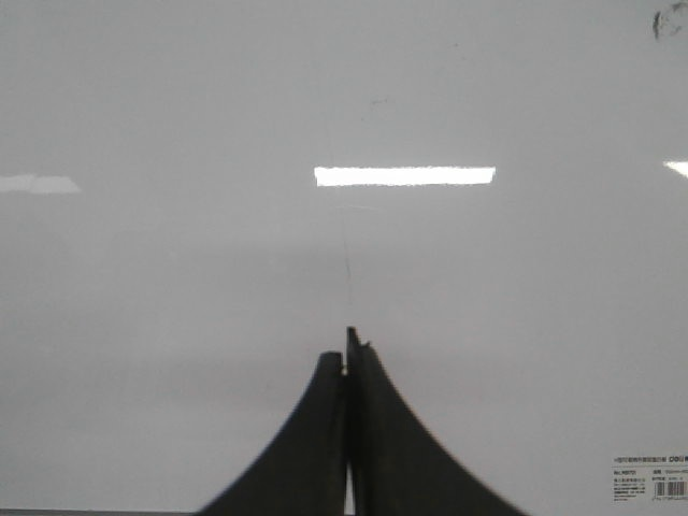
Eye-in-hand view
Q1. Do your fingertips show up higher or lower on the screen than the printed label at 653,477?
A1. The fingertips are higher in the photo.

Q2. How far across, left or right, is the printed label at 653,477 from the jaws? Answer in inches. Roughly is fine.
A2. About 7 in right, I think.

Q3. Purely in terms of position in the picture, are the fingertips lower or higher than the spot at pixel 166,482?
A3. The fingertips are higher in the picture.

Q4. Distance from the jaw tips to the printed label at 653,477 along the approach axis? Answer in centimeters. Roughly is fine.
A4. Approximately 15 cm.

